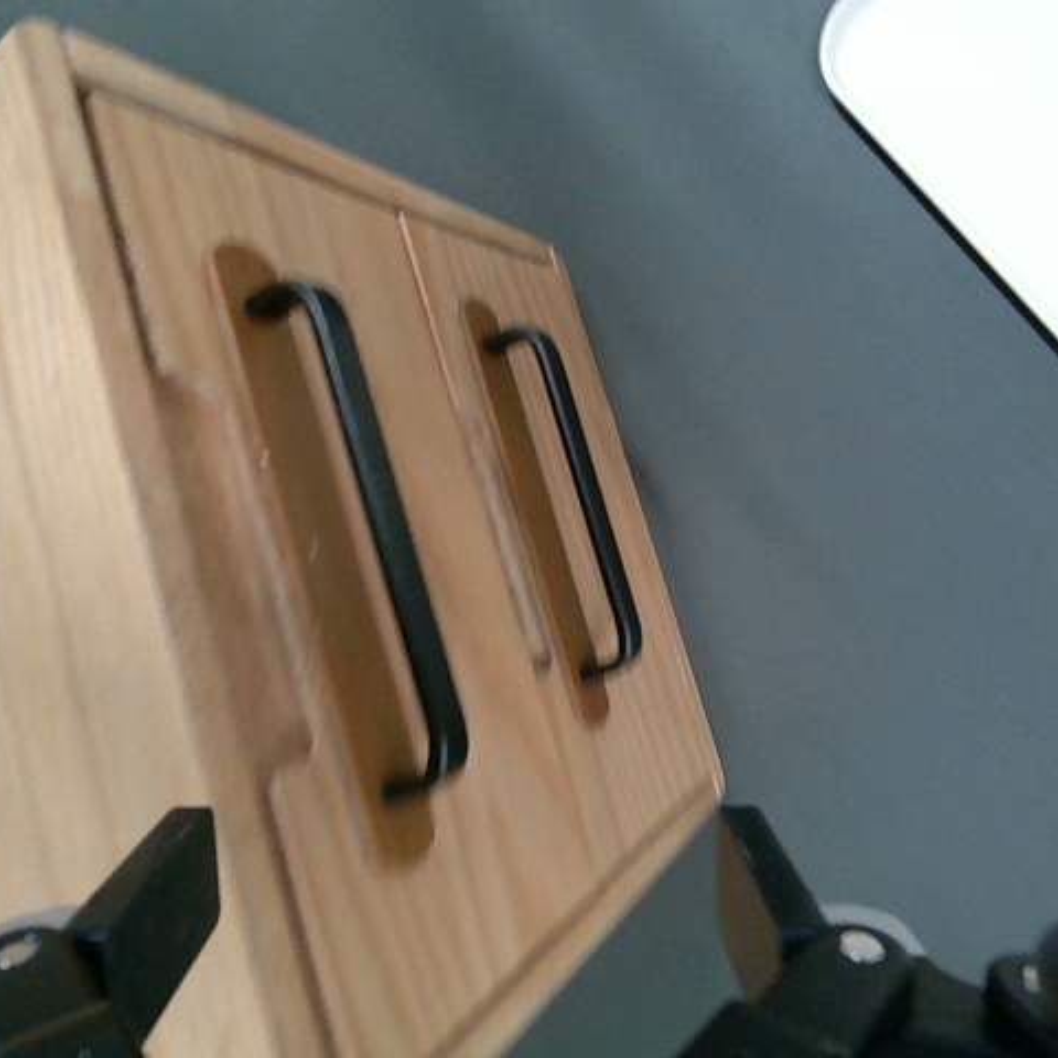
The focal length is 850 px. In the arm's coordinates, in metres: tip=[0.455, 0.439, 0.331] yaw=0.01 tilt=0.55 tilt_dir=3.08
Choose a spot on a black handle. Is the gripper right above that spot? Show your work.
Black handle: at (272, 303)
Spot straight below the gripper: (835, 573)
Offset right in the picture ≈ -0.118 m
Offset up in the picture ≈ 0.115 m
Picture right, in the arm's axes = (cos(yaw), sin(yaw)) = (cos(0.01), sin(0.01)) = (1.000, 0.010)
Picture up, in the arm's axes = (-sin(yaw), cos(yaw)) = (-0.010, 1.000)
Move = offset right × picture right + offset up × picture up = -0.118 × (1.000, 0.010) + 0.115 × (-0.010, 1.000) = (-0.119, 0.114) m
Target = tip + move = (0.455, 0.439) + (-0.119, 0.114) = (0.336, 0.553) m
Length of the move = √((-0.119)² + 0.114²) = 0.165 m
Lined up (within 0.02 m)? 0.165 ≥ 0.02, so no
